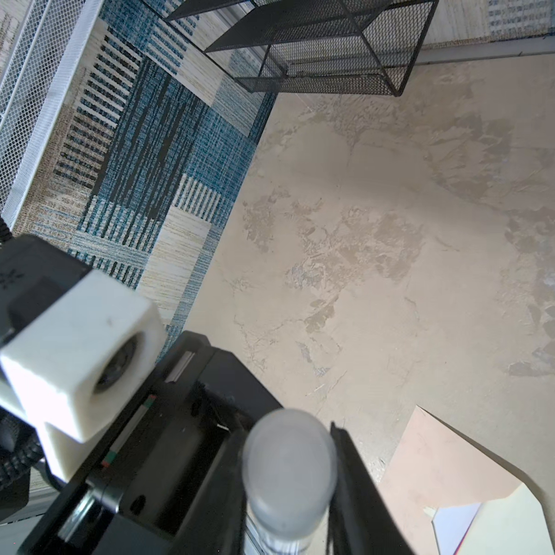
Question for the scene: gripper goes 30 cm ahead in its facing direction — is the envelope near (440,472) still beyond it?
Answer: No.
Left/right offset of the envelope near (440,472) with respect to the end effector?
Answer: Right by 6.6 in.
